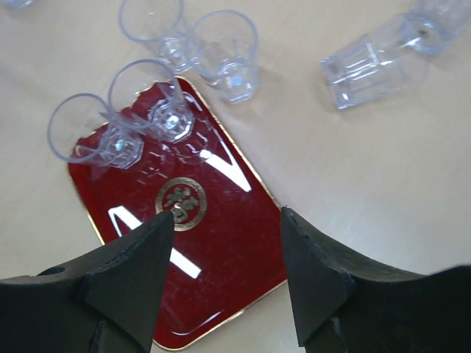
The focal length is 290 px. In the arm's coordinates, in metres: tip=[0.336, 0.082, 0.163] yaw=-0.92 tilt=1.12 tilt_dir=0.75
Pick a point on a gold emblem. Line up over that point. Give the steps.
Gold emblem: pixel (182, 196)
Spot straight below the gripper: (260, 231)
Gap right in the image ≈ -0.079 m
Gap up in the image ≈ 0.036 m
Image right, in the arm's axes = (cos(yaw), sin(yaw)) = (cos(-0.92), sin(-0.92)) = (0.606, -0.796)
Image up, in the arm's axes = (-sin(yaw), cos(yaw)) = (0.796, 0.606)
Move = gap right × image right + gap up × image up = -0.079 × (0.606, -0.796) + 0.036 × (0.796, 0.606) = (-0.019, 0.085) m
Target = tip + move = (0.336, 0.082) + (-0.019, 0.085) = (0.317, 0.167) m
Length of the move = √((-0.019)² + 0.085²) = 0.087 m
Lined up before moving (within 0.02 m)? 0.087 ≥ 0.02, so no
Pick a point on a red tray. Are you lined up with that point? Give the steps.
Red tray: pixel (226, 260)
Spot straight below the gripper: (260, 231)
Gap right in the image ≈ -0.033 m
Gap up in the image ≈ -0.027 m
Image right, in the arm's axes = (cos(yaw), sin(yaw)) = (cos(-0.92), sin(-0.92)) = (0.606, -0.796)
Image up, in the arm's axes = (-sin(yaw), cos(yaw)) = (0.796, 0.606)
Move = gap right × image right + gap up × image up = -0.033 × (0.606, -0.796) + (-0.027) × (0.796, 0.606) = (-0.041, 0.010) m
Target = tip + move = (0.336, 0.082) + (-0.041, 0.010) = (0.295, 0.092) m
Length of the move = √((-0.041)² + 0.010²) = 0.042 m
Lined up (within 0.02 m)? 0.042 ≥ 0.02, so no
